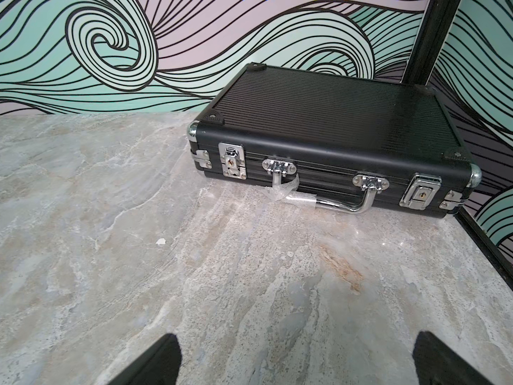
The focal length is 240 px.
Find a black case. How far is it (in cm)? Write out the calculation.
Position in the image: (345, 126)
Opposite edges: (197, 116), (471, 157)
Size in pixels = √((471 - 197)² + (157 - 116)²) = 277 px
Physical size ≈ 29.0 cm
Depth = focal length × physical size / size in pixels = 240 × 29.0 / 277 = 25.1 cm
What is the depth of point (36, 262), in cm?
19.7
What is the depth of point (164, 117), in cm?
37.1
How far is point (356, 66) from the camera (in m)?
0.422
